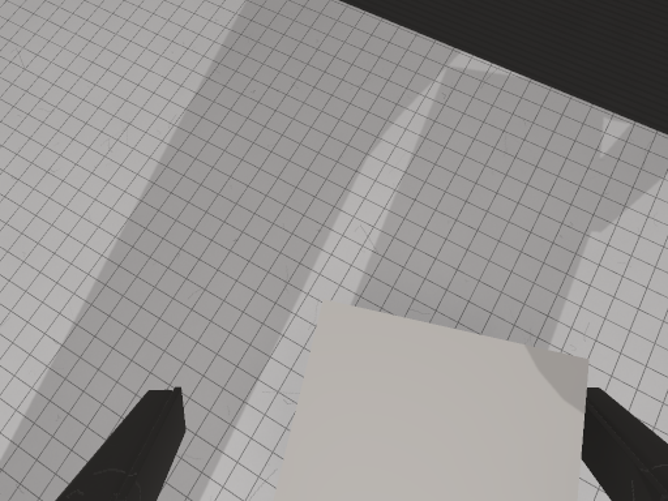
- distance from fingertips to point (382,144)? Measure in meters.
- Estimated at 0.118 meters.
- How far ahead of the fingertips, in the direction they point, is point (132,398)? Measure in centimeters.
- Around 4.9 centimeters forward.
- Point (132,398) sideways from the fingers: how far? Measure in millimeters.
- I'd say 85 millimeters to the left.
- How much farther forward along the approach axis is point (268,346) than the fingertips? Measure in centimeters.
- It's 5.6 centimeters.
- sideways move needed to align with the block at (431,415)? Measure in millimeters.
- Should be 10 millimeters to the right.
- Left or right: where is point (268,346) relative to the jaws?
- Confirmed: left.
